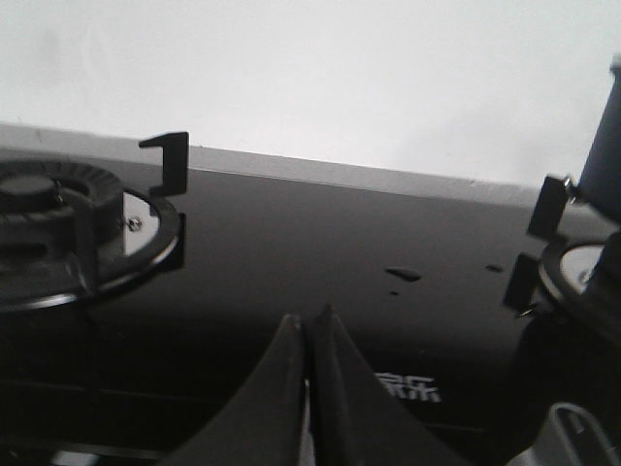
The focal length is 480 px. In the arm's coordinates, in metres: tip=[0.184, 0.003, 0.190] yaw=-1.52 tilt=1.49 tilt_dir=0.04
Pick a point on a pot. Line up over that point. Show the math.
Pot: pixel (606, 156)
Spot straight below the gripper: below the picture
Error right in the picture ≈ 0.178 m
Error up in the picture ≈ 0.183 m
Picture right, in the arm's axes = (cos(yaw), sin(yaw)) = (cos(-1.52), sin(-1.52)) = (0.051, -0.999)
Picture up, in the arm's axes = (-sin(yaw), cos(yaw)) = (0.999, 0.051)
Move = error right * picture right + error up * picture up = 0.178 * (0.051, -0.999) + 0.183 * (0.999, 0.051) = (0.192, -0.168) m
Goal = tip + move = (0.184, 0.003) + (0.192, -0.168) = (0.376, -0.165) m
Length of the move = sqrt(0.192^2 + (-0.168)^2) = 0.255 m
Lined up already (within 0.02 m)? 0.255 >= 0.02, so no
